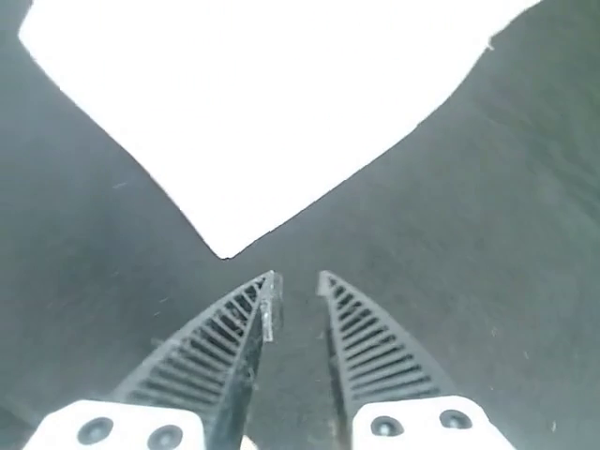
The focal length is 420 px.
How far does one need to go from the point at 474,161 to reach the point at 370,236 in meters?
0.059

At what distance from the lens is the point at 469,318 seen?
0.216 metres

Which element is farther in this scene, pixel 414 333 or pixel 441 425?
pixel 414 333

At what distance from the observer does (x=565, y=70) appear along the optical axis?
0.628ft

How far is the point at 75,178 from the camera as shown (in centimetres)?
19.6

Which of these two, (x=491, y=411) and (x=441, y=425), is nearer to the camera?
(x=441, y=425)

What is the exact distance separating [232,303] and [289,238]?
0.097 meters

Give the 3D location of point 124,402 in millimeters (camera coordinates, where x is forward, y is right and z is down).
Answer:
(78, -31, 34)

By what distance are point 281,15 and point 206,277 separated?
0.409ft

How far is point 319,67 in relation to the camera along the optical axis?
0.188 metres

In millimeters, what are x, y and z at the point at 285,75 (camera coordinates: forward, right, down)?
(188, -4, -63)

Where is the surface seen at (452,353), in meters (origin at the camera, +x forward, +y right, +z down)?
(0.220, 0.081, 0.070)

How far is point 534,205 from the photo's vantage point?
0.204 metres

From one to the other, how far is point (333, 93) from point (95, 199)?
0.393 feet

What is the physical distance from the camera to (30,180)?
0.196 meters

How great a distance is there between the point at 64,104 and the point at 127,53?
0.036 meters

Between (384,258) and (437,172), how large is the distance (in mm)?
47

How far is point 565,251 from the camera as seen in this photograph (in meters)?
0.209

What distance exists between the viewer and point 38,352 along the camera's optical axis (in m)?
0.215

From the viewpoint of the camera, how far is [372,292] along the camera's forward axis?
0.212 m
